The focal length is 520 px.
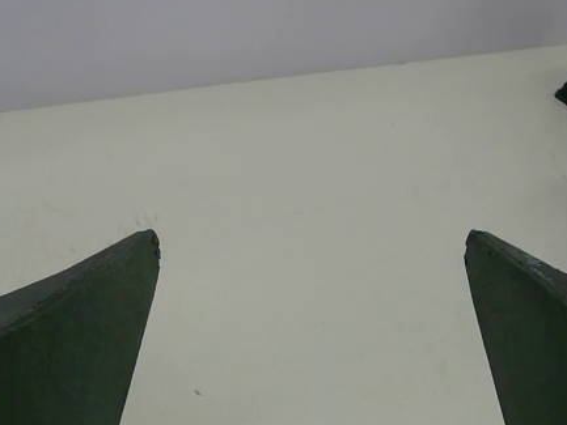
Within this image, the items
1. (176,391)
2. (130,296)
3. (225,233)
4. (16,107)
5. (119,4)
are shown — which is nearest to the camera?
(130,296)

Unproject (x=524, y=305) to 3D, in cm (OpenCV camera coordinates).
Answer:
(5.1, 2.0, 10.7)

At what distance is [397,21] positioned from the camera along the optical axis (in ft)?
2.433

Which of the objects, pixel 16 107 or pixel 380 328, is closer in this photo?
pixel 380 328

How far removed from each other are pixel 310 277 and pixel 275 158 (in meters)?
0.179

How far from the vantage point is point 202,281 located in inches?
21.08

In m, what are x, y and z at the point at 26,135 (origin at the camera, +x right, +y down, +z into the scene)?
(-0.322, -0.098, 0.659)

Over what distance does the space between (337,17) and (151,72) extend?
0.269 m

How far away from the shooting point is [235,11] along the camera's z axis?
662mm

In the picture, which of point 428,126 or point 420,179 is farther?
point 428,126

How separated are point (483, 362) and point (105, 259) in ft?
1.500

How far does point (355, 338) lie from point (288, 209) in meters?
0.171

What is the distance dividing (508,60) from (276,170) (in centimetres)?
47.4

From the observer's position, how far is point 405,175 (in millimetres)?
645

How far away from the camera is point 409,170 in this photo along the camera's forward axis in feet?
2.133

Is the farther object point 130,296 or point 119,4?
point 119,4

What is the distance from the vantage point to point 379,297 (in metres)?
0.532

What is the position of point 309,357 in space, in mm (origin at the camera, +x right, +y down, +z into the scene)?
(25, 135, 488)

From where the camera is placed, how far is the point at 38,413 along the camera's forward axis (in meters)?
0.092

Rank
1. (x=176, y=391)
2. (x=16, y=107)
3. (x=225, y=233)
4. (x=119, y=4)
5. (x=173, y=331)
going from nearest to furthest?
(x=176, y=391) < (x=173, y=331) < (x=225, y=233) < (x=119, y=4) < (x=16, y=107)

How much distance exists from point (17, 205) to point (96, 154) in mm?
106

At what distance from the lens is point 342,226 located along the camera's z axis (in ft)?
1.928

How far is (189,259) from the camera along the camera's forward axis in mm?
552
